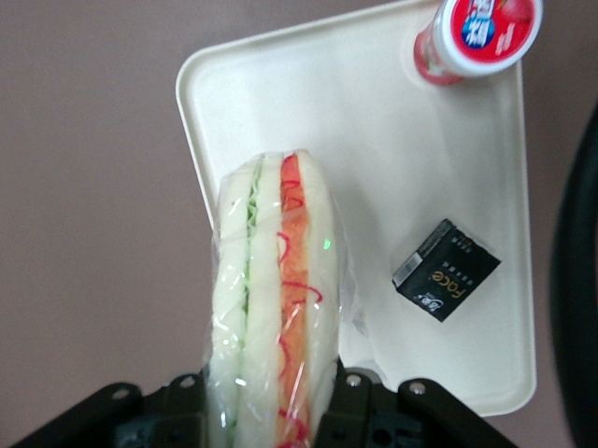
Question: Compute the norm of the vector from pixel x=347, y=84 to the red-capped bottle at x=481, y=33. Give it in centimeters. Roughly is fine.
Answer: ~11 cm

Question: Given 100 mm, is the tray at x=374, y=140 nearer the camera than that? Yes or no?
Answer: No.

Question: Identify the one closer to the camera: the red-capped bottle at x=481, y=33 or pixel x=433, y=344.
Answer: I'd say the red-capped bottle at x=481, y=33.

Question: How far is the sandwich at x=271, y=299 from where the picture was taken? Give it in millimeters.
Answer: About 132 mm.

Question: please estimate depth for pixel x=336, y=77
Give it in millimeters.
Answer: Roughly 289 mm.

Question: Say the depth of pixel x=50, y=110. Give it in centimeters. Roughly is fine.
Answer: 31 cm or so.

